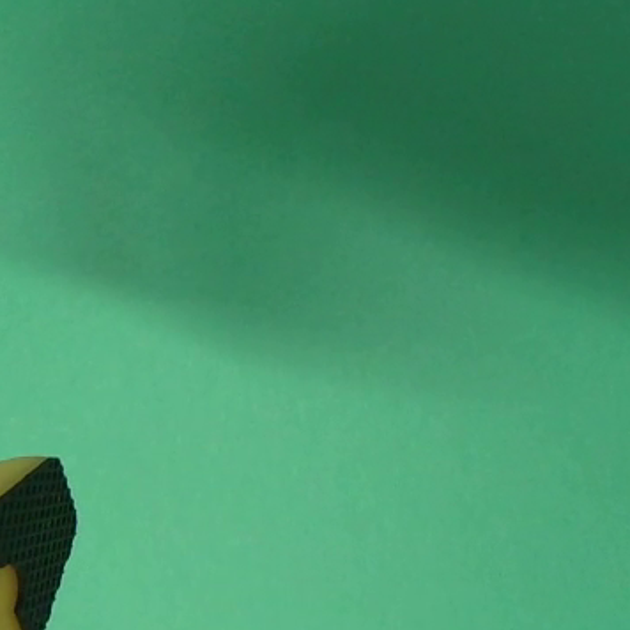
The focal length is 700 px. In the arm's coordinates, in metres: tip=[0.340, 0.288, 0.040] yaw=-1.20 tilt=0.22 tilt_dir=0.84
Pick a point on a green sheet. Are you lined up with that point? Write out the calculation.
Green sheet: at (376, 179)
Spot straight below the gripper: (398, 385)
Error right in the image ≈ -0.004 m
Error up in the image ≈ 0.037 m
Image right, in the arm's axes = (cos(yaw), sin(yaw)) = (cos(-1.20), sin(-1.20)) = (0.362, -0.932)
Image up, in the arm's axes = (-sin(yaw), cos(yaw)) = (0.932, 0.362)
Move = error right × image right + error up × image up = -0.004 × (0.362, -0.932) + 0.037 × (0.932, 0.362) = (0.033, 0.017) m
New position = tip + move = (0.340, 0.288) + (0.033, 0.017) = (0.373, 0.305) m
Distance to move = √(0.033² + 0.017²) = 0.037 m
Lined up (within 0.02 m)? 0.037 ≥ 0.02, so no
